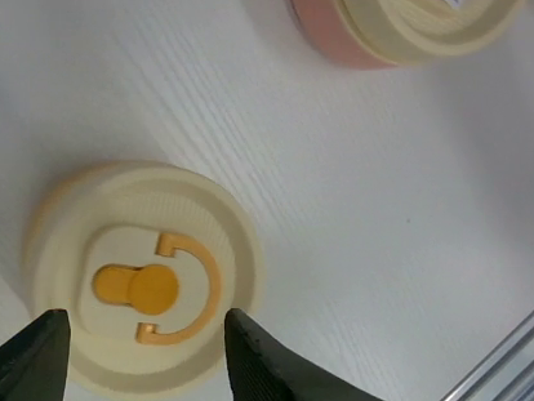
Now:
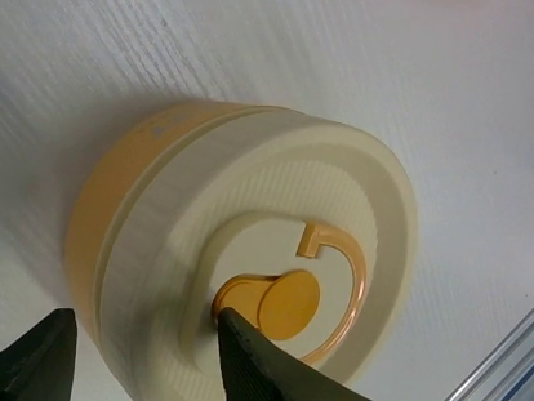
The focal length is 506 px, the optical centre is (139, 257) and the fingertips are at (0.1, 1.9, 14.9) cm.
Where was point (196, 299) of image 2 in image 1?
[79, 280]
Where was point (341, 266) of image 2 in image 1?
[195, 265]
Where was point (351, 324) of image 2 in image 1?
[213, 311]
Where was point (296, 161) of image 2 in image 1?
[144, 191]
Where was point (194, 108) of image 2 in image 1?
[96, 165]
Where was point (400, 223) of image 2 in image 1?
[244, 238]
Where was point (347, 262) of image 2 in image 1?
[200, 263]
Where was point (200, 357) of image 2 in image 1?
[86, 322]
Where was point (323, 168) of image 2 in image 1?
[168, 196]
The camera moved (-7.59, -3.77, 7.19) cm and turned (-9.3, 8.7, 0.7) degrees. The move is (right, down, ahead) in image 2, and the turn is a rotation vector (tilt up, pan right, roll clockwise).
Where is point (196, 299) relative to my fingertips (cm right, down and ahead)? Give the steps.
Same point in image 1: (79, 280)
Lens distortion: small
Corrected for the turn = (79, 280) rotated by (9.3, -8.7, -0.7) degrees = (-2, 198)
Shift in x = -2 − 196 = -198 px
Pixels from centre = -2 − 139 = -141 px
Depth = (focal length × move right − pixels from centre × move ahead) ÷ shift = (506 × (-7.59) − (-141) × 7.19) ÷ (-198) = (-3840.54 − (-1013.79)) ÷ (-198) = -2826.75 ÷ (-198) = 14.3 cm
Right of the camera = (x − centre x) × depth ÷ focal length = (196 − 139) × 14.3 ÷ 506 = 1.6 cm
Down from the camera = (y − centre y) × depth ÷ focal length = (299 − 257) × 14.3 ÷ 506 = 1.2 cm
From the fingertips = (right, down, depth) − fingertips = (1.6, 1.2, 14.3) − (0.1, 1.9, 14.9) = (1.5, -0.7, -0.6) cm
If I closed now, would that point be between the fingertips? yes
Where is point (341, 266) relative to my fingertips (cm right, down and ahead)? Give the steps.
Same point in image 1: (195, 265)
Lens distortion: small
Corrected for the turn = (195, 265) rotated by (9.3, -8.7, -0.7) degrees = (118, 182)
Shift in x = 118 − 341 = -223 px
Pixels from centre = 118 − 139 = -21 px
Depth = (focal length × move right − pixels from centre × move ahead) ÷ shift = (506 × (-7.59) − (-21) × 7.19) ÷ (-223) = (-3840.54 − (-150.99)) ÷ (-223) = -3689.55 ÷ (-223) = 16.5 cm
Right of the camera = (x − centre x) × depth ÷ focal length = (341 − 139) × 16.5 ÷ 506 = 6.6 cm
Down from the camera = (y − centre y) × depth ÷ focal length = (266 − 257) × 16.5 ÷ 506 = 0.3 cm
From the fingertips = (right, down, depth) − fingertips = (6.6, 0.3, 16.5) − (0.1, 1.9, 14.9) = (6.5, -1.6, 1.6) cm
If I closed now, would that point be between the fingertips? no
